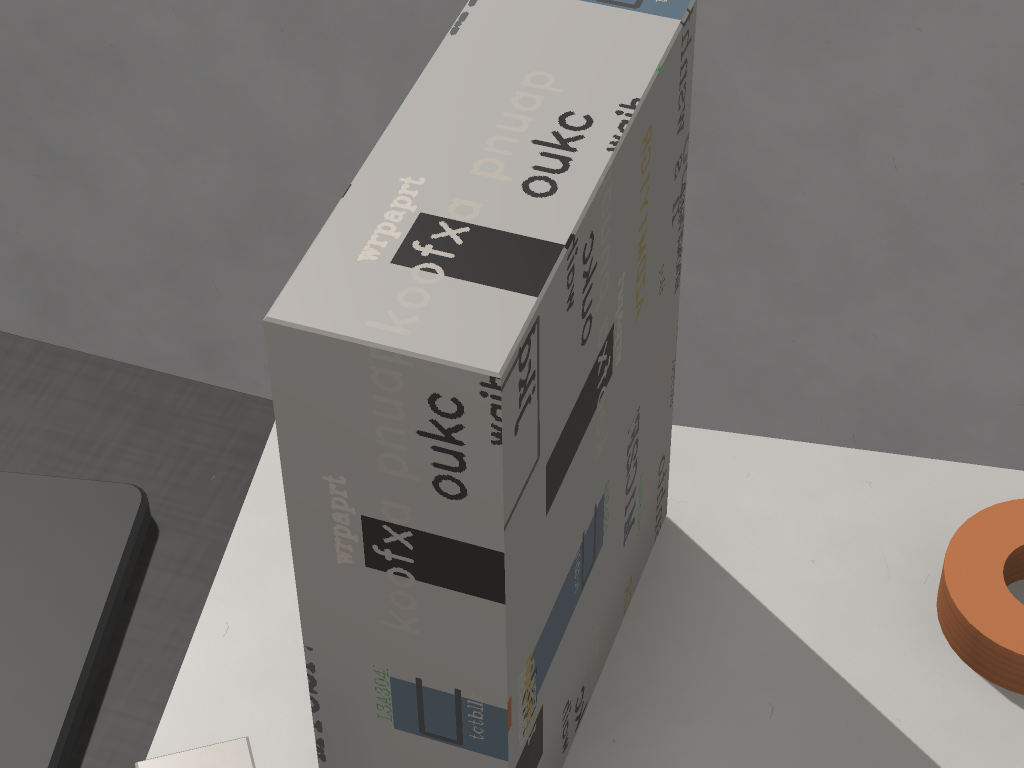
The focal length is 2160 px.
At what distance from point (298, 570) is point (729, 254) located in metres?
0.615

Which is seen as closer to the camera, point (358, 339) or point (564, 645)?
point (358, 339)

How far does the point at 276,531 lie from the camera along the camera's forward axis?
74.2 centimetres

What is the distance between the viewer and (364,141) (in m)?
1.180

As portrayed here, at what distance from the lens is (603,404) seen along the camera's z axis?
60.2 centimetres

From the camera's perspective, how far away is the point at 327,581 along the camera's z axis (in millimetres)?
565

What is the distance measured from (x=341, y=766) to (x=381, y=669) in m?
0.054

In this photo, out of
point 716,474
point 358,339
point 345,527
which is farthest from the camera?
point 716,474

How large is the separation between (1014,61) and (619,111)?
1.634 feet

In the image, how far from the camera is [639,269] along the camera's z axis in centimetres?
60.6

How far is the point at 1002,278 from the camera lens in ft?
3.584

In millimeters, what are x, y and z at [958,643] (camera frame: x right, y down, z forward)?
(144, 84, 697)

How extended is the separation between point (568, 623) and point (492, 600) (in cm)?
8.5

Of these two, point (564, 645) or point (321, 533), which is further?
point (564, 645)

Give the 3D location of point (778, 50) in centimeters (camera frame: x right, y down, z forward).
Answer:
(12.9, -16.1, 104.5)

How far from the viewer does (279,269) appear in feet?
4.178

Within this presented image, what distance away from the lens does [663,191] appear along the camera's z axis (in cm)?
61.2

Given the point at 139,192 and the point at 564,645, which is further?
the point at 139,192

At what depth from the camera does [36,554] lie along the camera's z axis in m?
0.722

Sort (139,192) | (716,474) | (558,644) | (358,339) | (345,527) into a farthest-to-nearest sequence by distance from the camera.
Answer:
1. (139,192)
2. (716,474)
3. (558,644)
4. (345,527)
5. (358,339)

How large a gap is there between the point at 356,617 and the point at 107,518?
0.189 m

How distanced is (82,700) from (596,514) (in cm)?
18.1

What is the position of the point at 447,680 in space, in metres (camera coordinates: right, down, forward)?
(-0.017, 0.079, 0.576)
